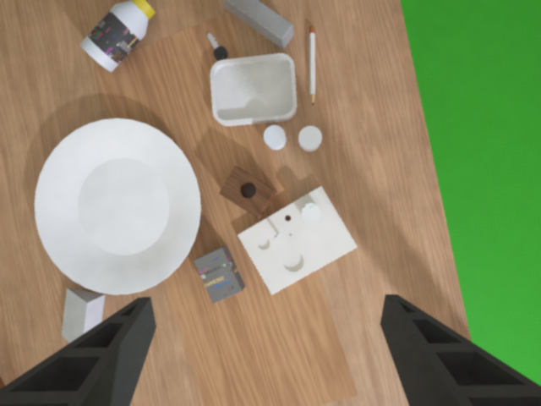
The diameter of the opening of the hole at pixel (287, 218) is 0.9 centimeters.
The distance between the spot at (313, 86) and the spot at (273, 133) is 8.4 centimeters.
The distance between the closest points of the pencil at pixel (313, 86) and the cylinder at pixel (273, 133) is 5.2 centimeters.
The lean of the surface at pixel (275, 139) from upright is 90 deg.
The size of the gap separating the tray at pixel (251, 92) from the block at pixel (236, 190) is 6.0 centimeters.
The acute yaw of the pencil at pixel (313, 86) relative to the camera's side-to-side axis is 89 deg.
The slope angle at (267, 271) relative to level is 0 deg.
